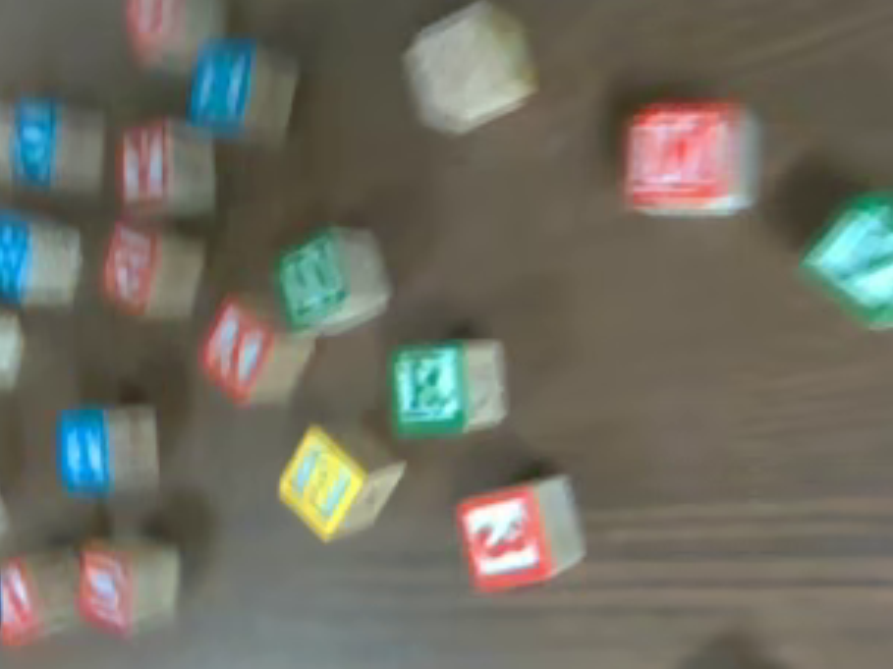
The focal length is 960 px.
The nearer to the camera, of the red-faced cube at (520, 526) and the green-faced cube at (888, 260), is the green-faced cube.
